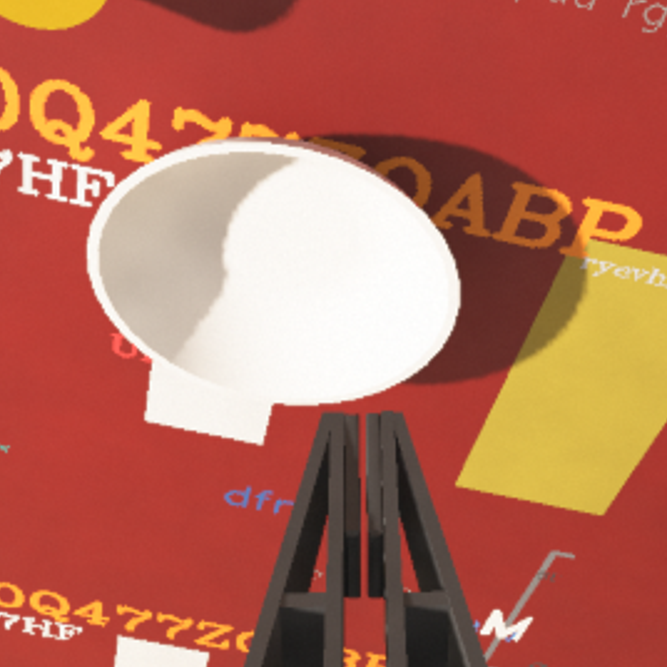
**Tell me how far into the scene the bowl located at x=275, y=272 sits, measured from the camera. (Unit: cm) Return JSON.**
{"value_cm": 33.5}

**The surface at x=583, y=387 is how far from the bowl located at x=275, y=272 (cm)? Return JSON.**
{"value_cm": 11.3}

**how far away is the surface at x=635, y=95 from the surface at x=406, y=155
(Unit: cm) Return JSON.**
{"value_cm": 6.5}

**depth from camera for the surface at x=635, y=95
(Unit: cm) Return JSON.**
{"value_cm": 27.5}

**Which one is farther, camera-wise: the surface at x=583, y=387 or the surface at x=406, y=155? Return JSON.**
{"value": "surface at x=583, y=387"}

